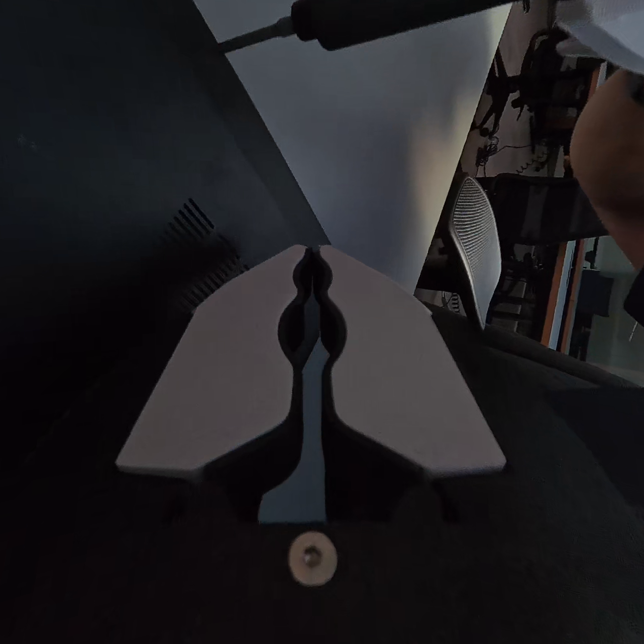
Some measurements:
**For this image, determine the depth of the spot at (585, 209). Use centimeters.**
Its depth is about 182.1 centimeters.

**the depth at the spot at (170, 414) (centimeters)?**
7.3 centimeters or so.

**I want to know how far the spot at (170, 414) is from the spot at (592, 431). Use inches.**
My estimate is 14.6 inches.

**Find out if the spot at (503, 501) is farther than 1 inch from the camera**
Yes.

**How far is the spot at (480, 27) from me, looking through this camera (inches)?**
Close to 13.8 inches.

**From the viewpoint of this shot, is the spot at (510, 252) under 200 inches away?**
Yes.

